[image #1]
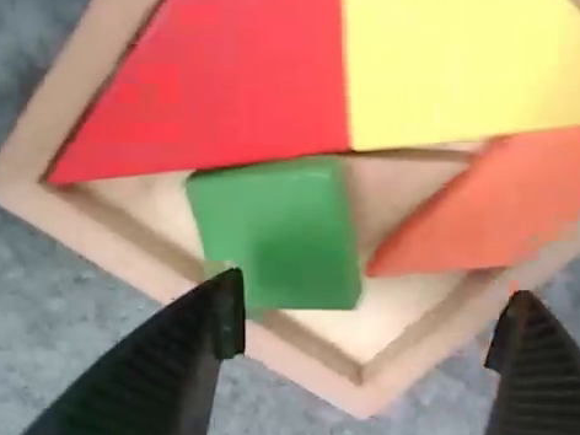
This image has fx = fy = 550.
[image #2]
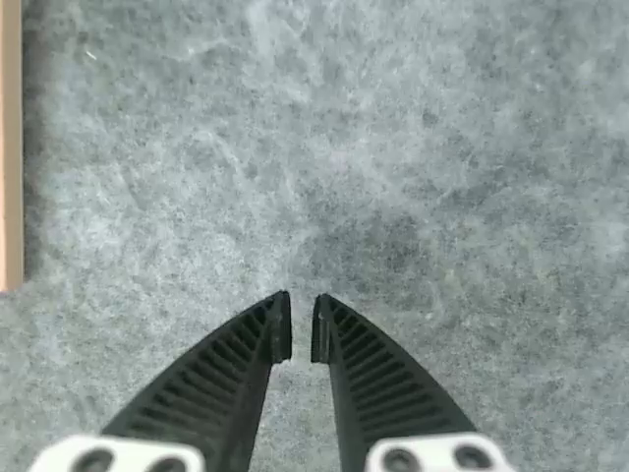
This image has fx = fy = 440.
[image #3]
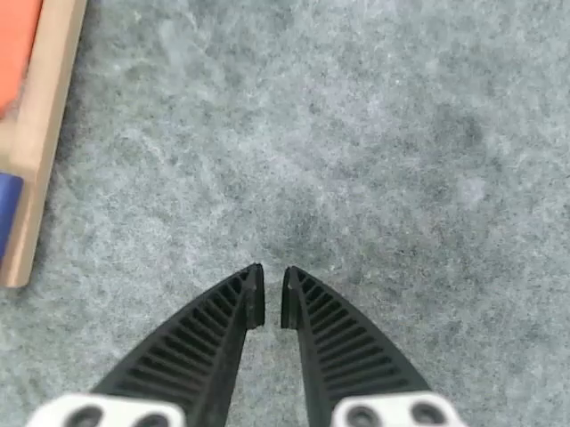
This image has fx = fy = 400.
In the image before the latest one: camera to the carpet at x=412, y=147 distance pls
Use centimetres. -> 14.0 centimeters
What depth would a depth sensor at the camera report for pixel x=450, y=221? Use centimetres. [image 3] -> 16.2 centimeters
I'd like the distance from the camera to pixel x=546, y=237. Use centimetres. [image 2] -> 14.7 centimeters
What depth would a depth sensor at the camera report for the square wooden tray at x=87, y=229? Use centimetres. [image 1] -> 14.0 centimeters
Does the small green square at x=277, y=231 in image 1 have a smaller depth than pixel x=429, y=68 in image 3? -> yes
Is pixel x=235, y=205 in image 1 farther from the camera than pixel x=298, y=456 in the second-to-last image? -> no
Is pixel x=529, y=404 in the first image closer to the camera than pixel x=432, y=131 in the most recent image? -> yes
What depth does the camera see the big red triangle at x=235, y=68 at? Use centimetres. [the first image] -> 11.7 centimeters
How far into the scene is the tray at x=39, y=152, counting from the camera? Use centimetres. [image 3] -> 13.6 centimeters
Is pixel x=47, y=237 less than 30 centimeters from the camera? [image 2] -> yes
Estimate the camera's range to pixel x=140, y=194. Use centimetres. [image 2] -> 13.6 centimeters
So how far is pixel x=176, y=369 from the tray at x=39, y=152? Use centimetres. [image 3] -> 9.5 centimeters
